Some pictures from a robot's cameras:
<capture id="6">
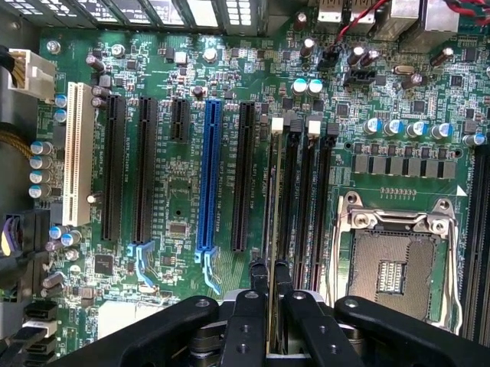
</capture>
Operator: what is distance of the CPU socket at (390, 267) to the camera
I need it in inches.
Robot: About 7.3 inches.
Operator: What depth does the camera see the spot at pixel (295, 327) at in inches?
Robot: It's roughly 3.7 inches from the lens.
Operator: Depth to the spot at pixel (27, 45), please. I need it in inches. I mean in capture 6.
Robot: It's about 7.4 inches away.
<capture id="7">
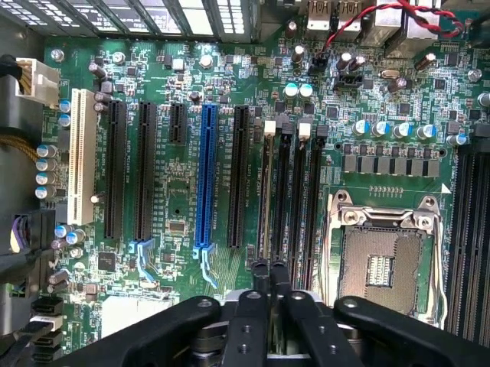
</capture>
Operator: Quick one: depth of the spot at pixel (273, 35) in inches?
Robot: 7.6 inches, roughly.
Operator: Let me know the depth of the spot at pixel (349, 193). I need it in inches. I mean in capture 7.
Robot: Estimated at 7.7 inches.
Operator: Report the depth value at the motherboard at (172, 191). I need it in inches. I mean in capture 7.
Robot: Its depth is about 7.9 inches.
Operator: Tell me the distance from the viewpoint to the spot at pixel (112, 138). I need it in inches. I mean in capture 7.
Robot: Approximately 7.6 inches.
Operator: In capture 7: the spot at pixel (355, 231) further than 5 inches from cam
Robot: Yes.
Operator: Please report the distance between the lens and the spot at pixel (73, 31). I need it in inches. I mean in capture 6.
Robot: That's 7.4 inches.
